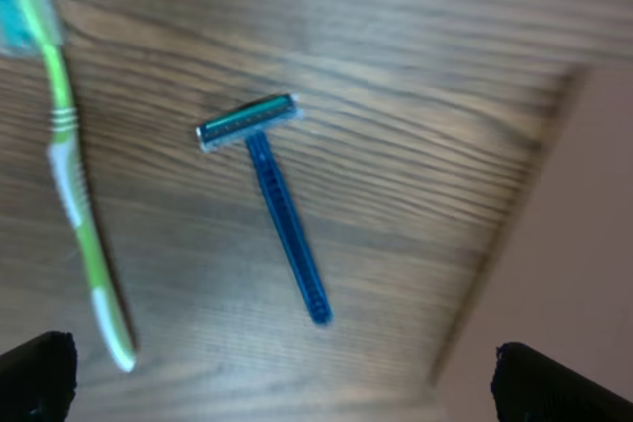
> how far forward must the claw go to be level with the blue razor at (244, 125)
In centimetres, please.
11.0 centimetres along the approach axis.
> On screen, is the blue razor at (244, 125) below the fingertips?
No.
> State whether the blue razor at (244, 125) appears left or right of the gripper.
Left, no doubt.
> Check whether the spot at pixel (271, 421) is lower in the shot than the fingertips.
Yes.
